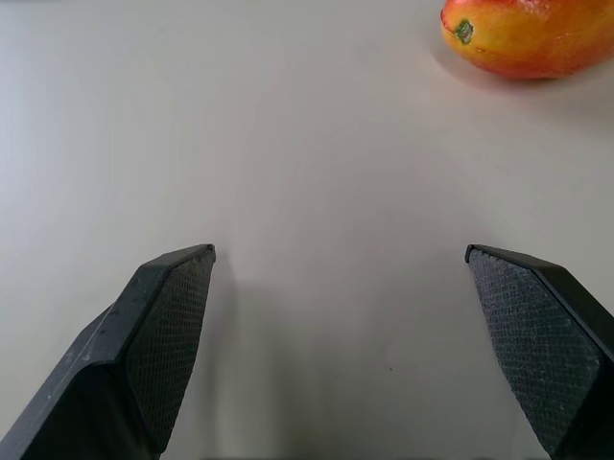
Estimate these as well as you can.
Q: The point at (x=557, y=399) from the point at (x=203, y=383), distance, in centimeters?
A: 7.7 cm or so.
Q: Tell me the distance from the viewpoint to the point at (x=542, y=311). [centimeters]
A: 6.9 cm from the camera.
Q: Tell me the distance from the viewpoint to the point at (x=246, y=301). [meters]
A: About 0.107 m from the camera.
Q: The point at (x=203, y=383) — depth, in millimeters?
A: Roughly 96 mm from the viewpoint.
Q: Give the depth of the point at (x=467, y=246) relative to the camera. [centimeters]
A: 10.5 cm from the camera.
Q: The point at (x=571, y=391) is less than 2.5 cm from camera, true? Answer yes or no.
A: No
